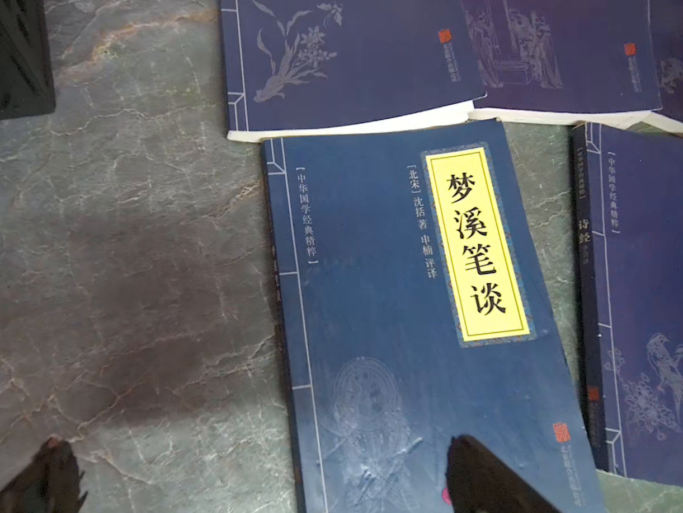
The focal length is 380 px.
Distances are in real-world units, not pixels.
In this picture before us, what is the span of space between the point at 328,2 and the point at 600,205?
0.635ft

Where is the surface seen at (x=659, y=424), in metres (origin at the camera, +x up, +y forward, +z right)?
(-0.081, 0.237, 0.159)

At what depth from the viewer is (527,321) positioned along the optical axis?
0.21m

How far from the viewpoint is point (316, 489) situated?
0.556 feet

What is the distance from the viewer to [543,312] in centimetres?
21.4

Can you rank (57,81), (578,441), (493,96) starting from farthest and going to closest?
1. (493,96)
2. (578,441)
3. (57,81)

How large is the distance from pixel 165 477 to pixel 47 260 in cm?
10.6

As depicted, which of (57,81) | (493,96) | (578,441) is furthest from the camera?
(493,96)

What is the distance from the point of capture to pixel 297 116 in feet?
0.65

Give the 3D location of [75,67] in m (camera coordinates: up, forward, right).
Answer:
(0.093, 0.171, -0.139)

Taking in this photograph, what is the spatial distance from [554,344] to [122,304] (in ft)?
0.69

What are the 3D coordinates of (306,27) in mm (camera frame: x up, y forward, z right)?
(121, 208, -21)

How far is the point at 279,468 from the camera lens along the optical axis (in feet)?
0.57

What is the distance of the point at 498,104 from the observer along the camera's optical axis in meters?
0.25

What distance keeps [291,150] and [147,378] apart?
0.414 feet

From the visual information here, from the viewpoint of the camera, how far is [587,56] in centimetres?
27.4

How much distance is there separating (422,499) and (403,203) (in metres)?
0.13

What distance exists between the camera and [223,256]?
18.1 centimetres

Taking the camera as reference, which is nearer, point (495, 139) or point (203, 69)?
point (203, 69)

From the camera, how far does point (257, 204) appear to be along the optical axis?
0.19 m

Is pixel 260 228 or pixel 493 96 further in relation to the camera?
pixel 493 96

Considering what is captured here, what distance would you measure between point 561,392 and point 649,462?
0.188 ft

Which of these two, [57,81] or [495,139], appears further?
[495,139]
